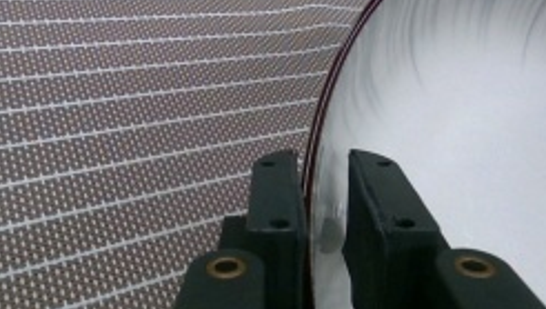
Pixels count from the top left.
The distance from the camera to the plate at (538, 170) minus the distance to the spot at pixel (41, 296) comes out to 5.1 cm.
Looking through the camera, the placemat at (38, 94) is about 15.6 cm away.
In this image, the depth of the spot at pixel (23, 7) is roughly 17.5 cm.
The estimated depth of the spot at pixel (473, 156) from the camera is 16.5 cm.
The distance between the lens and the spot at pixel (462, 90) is 16.5 cm.
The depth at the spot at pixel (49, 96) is 15.7 cm.
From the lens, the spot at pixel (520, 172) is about 17.0 cm away.
